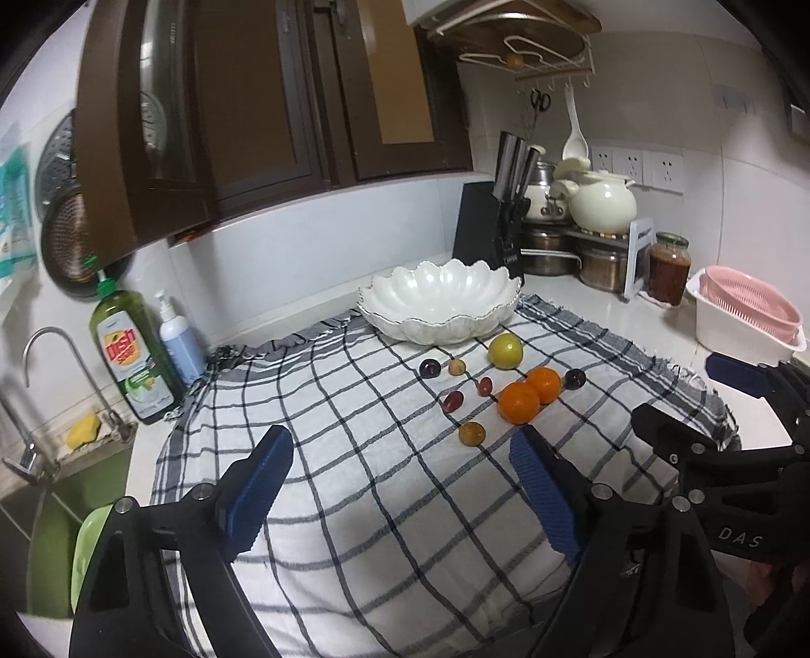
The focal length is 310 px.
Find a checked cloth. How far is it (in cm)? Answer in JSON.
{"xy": [400, 540], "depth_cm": 22.7}
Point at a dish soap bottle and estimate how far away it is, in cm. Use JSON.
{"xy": [139, 364], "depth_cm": 36.2}
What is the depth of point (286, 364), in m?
0.51
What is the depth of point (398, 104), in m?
0.60
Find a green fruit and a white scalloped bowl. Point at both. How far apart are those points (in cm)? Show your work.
Green fruit: at (504, 348), depth ≈ 39.0 cm
White scalloped bowl: at (454, 302), depth ≈ 59.8 cm
Difference across the image ≈ 9.2 cm
Depth difference = 59.8 - 39.0 = 20.8 cm
Total distance = √(difference across the image² + depth difference²) = √(9.2² + 20.8²) = 22.7 cm
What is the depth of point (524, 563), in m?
0.19
